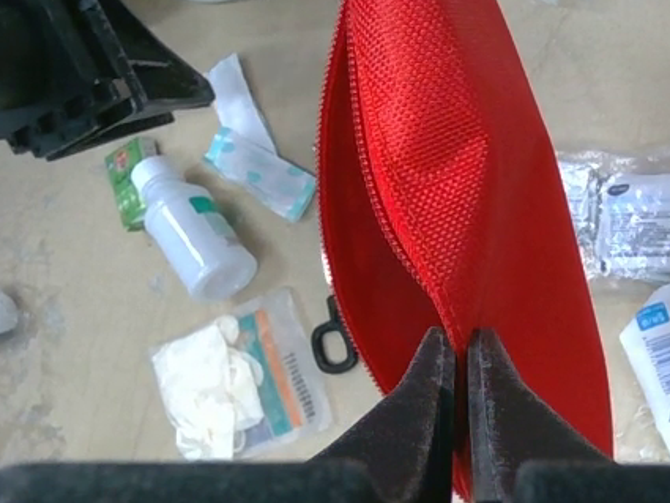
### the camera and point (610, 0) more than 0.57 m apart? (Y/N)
N

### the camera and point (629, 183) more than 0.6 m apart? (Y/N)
N

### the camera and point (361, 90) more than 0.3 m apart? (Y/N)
N

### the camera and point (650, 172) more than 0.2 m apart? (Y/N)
Y

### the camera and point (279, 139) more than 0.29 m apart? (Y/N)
Y

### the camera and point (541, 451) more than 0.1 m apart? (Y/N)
N

